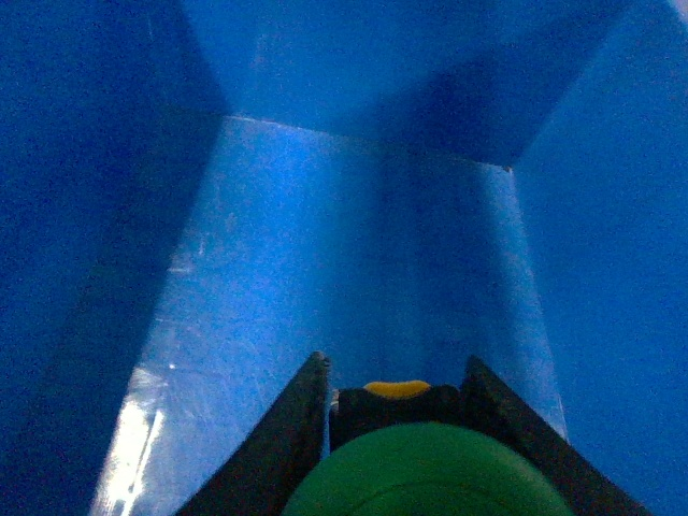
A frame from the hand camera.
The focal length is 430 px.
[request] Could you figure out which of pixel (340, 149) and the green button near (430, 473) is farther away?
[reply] pixel (340, 149)
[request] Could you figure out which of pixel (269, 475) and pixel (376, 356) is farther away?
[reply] pixel (376, 356)
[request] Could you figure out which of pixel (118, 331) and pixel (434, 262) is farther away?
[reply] pixel (434, 262)
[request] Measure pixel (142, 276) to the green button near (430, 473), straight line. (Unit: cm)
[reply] 27.0 cm
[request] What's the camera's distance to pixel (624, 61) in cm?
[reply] 27.8 cm
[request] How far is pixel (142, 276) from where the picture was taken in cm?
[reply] 28.5 cm
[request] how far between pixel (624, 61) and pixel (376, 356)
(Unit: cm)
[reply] 24.9 cm
